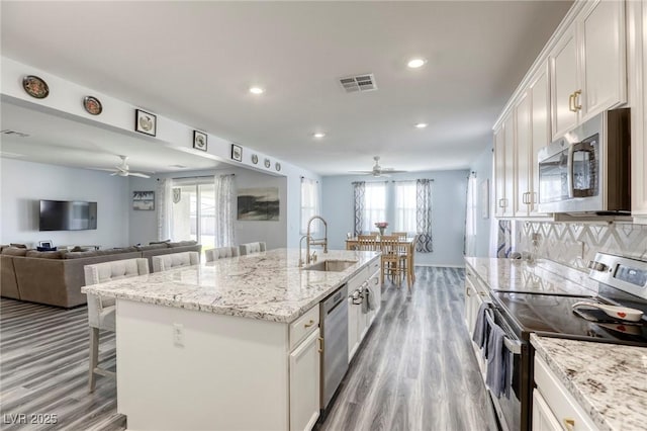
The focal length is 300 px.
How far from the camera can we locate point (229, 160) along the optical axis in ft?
16.1

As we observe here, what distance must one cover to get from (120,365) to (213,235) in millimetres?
6169

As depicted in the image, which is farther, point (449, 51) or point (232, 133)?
point (232, 133)

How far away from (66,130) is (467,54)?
5072 mm

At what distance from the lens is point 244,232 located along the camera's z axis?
281 inches

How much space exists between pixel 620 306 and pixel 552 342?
1.91ft

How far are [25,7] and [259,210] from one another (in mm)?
5376

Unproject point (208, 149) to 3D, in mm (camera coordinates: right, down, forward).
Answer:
(-1703, -983, 4398)

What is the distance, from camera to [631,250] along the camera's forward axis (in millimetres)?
1562

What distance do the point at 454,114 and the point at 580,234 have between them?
77.7 inches

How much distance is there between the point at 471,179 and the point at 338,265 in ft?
16.8

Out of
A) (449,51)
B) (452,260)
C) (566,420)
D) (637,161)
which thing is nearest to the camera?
(566,420)

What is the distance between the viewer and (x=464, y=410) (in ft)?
6.83

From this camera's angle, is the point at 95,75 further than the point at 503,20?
Yes

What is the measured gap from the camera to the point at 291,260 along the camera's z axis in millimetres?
3115

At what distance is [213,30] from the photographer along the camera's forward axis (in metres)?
1.94

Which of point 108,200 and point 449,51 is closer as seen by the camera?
point 449,51

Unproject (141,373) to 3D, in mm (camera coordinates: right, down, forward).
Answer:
(-1099, 953, 1785)

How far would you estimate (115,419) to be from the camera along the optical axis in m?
1.99

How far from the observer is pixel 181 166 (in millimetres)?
7168

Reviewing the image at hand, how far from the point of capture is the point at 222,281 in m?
2.09

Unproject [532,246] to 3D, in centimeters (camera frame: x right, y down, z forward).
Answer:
(217, 32, 309)

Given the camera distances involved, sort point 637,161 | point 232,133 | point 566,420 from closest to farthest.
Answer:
point 566,420
point 637,161
point 232,133
